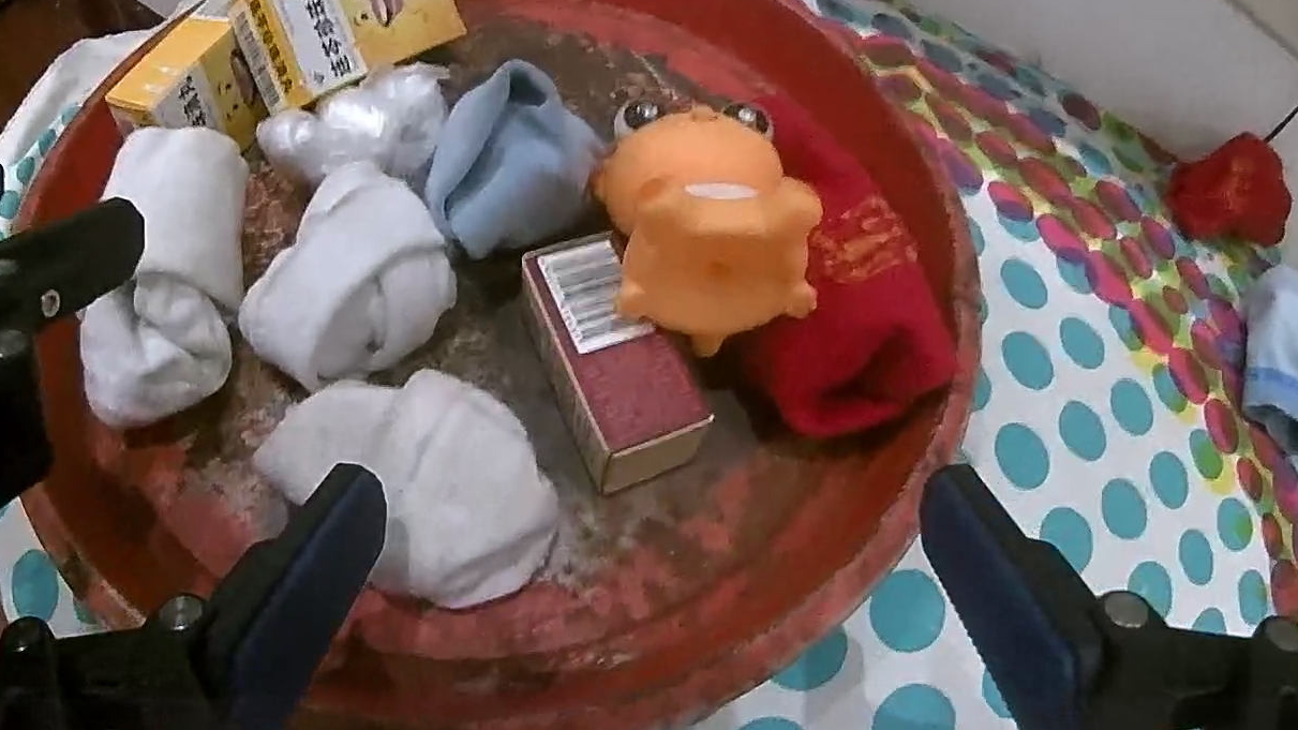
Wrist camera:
### So if the blue cloth at pixel (516, 158) were to go to where the orange frog toy at pixel (695, 188) is, what's that move in the camera's left/right, up/down and forward/back?
right 45 millimeters, down 10 millimeters, back 13 millimeters

### Starting at the orange frog toy in the picture, would you move down or up to reach the round red tray at pixel (683, 589)?
down

### Does the blue cloth at pixel (516, 158) measure less than 70 millimeters in width? (Y/N)
Y

### For the blue cloth at pixel (516, 158) to reach the maroon box at pixel (623, 381), which vertical direction in the image does it need to move?
down

